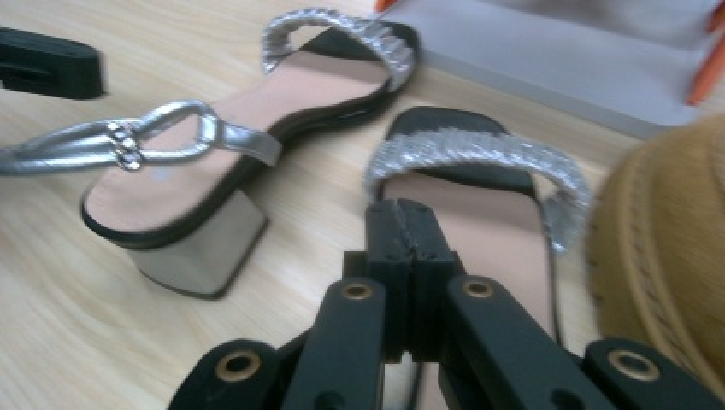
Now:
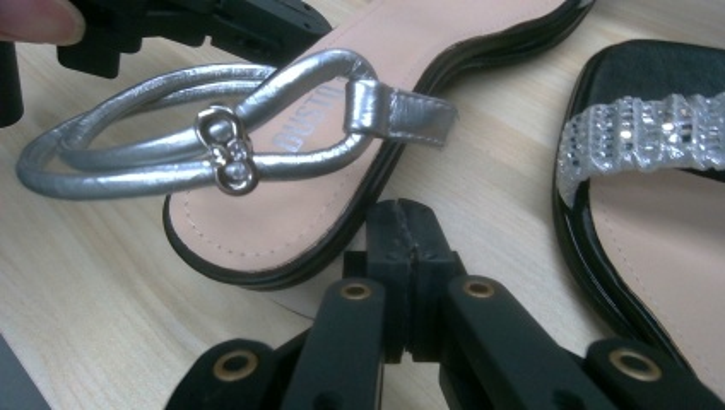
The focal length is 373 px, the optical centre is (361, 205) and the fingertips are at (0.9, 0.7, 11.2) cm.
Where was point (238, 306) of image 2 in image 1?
[134, 293]
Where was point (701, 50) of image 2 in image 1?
[459, 111]
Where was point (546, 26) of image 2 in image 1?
[367, 102]
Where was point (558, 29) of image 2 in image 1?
[378, 104]
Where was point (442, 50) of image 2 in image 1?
[289, 113]
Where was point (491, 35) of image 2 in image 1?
[328, 106]
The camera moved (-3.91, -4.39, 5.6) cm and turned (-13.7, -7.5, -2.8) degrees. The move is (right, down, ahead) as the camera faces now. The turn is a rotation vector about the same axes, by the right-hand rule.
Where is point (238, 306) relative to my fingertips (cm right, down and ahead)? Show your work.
Match in image 1: (134, 293)
Lens distortion: small
With the camera's turn undone = (134, 293) rotated by (13.7, 7.5, 2.8) degrees = (199, 190)
Parallax in y = 190 - 306 = -116 px
Pixels from centre = 190 - 205 = -15 px
Depth = (focal length * move down - pixels from centre * move ahead) / parallax = (373 * (-4.39) - (-15) * 5.6) / (-116) = (-1637.47 - (-84)) / (-116) = -1553.47 / (-116) = 13.4 cm
Right of the camera = (x - centre x) * depth / focal length = (238 - 361) * 13.4 / 373 = -4.4 cm
Down from the camera = (y - centre y) * depth / focal length = (306 - 205) * 13.4 / 373 = 3.6 cm
Offset = (right, down, depth) - fingertips = (-4.4, 3.6, 13.4) - (0.9, 0.7, 11.2) = (-5.3, 2.9, 2.2) cm
Between the fingers? no
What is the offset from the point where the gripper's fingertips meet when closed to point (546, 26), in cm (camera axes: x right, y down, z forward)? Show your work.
Match in image 1: (367, 102)
Lens distortion: small
With the camera's turn undone = (367, 102) rotated by (13.7, 7.5, 2.8) degrees = (428, -3)
Parallax in x = 428 - 546 = -118 px
Pixels from centre = 428 - 361 = 67 px
Depth = (focal length * move right - pixels from centre * move ahead) / parallax = (373 * (-3.91) - 67 * 5.6) / (-118) = (-1458.43 - 375.2) / (-118) = -1833.63 / (-118) = 15.5 cm
Right of the camera = (x - centre x) * depth / focal length = (546 - 361) * 15.5 / 373 = 7.7 cm
Down from the camera = (y - centre y) * depth / focal length = (26 - 205) * 15.5 / 373 = -7.4 cm
Offset = (right, down, depth) - fingertips = (7.7, -7.4, 15.5) - (0.9, 0.7, 11.2) = (6.8, -8.1, 4.3) cm
Between the fingers? no
